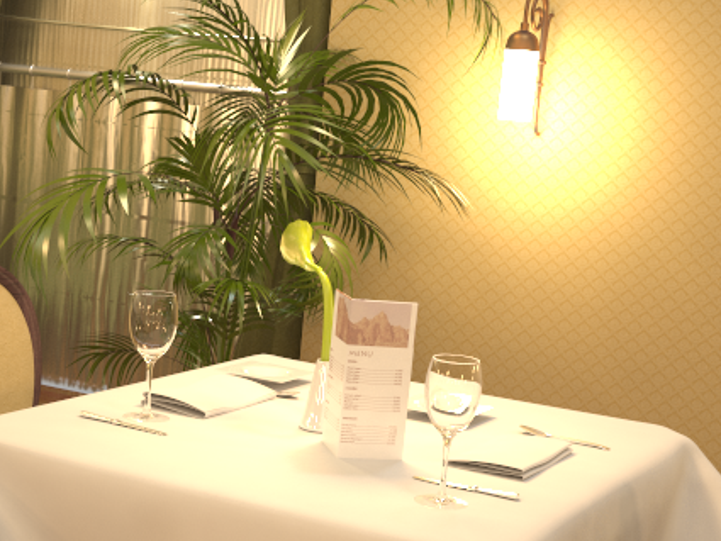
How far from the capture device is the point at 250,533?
7.32 ft

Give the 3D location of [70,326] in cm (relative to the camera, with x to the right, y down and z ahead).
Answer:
(-125, 24, 645)

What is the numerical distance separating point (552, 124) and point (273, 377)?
2458 mm

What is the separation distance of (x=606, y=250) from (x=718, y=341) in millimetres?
494

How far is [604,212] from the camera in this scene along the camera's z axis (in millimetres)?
5214

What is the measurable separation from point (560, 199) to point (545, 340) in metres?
0.50

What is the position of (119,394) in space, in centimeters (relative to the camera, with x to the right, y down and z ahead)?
(-46, 24, 288)

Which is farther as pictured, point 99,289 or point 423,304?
point 99,289

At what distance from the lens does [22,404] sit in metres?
3.27

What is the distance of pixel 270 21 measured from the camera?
5.99 meters

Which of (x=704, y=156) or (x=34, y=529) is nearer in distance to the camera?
(x=34, y=529)

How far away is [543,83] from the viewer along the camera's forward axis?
5.22 metres

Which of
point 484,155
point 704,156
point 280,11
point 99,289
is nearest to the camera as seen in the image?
point 704,156

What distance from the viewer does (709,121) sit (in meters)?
5.04

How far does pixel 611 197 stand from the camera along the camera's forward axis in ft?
17.1

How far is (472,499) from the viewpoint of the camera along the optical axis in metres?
2.36

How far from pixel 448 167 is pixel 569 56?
58 cm

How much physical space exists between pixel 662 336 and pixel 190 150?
1.72 m

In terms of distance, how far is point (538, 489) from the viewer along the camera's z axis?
2.47 meters

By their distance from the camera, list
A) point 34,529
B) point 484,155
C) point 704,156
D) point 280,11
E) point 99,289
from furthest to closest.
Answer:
point 99,289, point 280,11, point 484,155, point 704,156, point 34,529

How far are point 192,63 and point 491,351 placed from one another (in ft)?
5.82

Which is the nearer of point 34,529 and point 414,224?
point 34,529

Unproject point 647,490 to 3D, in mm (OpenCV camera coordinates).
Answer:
(519, 399, 2709)
